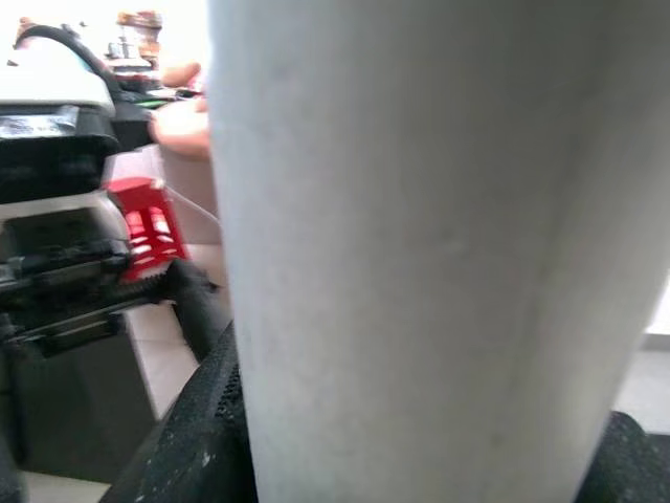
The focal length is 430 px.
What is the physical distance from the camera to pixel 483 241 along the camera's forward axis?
0.05 m

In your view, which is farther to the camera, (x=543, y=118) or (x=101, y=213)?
(x=101, y=213)

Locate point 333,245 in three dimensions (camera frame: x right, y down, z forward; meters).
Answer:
(0.000, -0.001, 0.052)

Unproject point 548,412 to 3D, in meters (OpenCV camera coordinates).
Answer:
(0.030, 0.022, 0.060)

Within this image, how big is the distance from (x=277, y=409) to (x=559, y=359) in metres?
0.04

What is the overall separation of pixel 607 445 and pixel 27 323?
18.4 centimetres

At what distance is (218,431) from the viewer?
2.45 inches

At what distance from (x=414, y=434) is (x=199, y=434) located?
3.0cm

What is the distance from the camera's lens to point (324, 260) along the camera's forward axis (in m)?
0.05

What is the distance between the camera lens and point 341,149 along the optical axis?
0.154 feet

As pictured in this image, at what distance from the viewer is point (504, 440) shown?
0.06 metres

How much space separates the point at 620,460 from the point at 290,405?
2.03 inches

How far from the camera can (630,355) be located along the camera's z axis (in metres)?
0.06

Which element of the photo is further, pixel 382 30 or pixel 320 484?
pixel 320 484

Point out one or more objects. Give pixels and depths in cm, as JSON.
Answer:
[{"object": "leg", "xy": [419, 253], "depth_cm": 5.0}]

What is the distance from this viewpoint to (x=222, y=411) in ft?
0.21

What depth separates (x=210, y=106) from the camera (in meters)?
0.05
